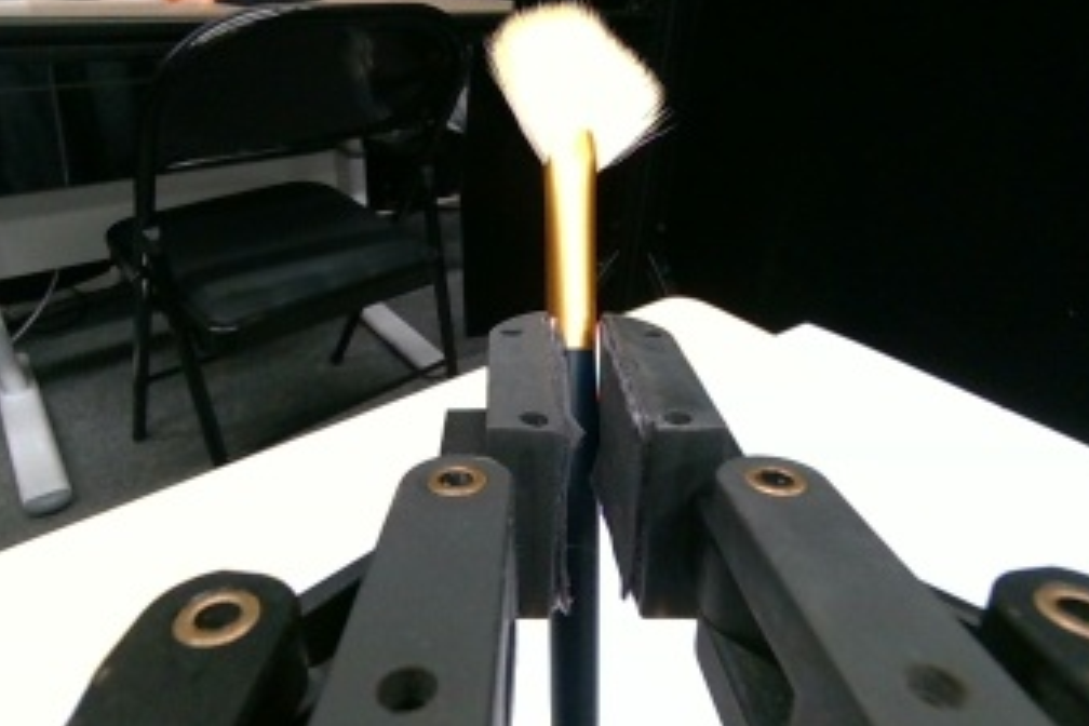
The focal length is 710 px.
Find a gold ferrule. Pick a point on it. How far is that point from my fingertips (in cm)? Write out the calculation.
Where the fingertips would meet: at (588, 422), depth ≈ 11.4 cm
Gold ferrule: at (568, 173), depth ≈ 10.0 cm
Forward = object depth − fingertip depth = 10.0 − 11.4 = -1.4 cm
Right of the fingertips ≈ -0.4 cm
Down from the fingertips ≈ -3.6 cm
Straight-line distance = √(forward² + right² + down²) = √((-1.4)² + (-0.4)² + (-3.6)²) = 3.9 cm
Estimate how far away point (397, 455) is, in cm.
35.9
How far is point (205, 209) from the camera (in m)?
1.121
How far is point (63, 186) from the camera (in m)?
1.322
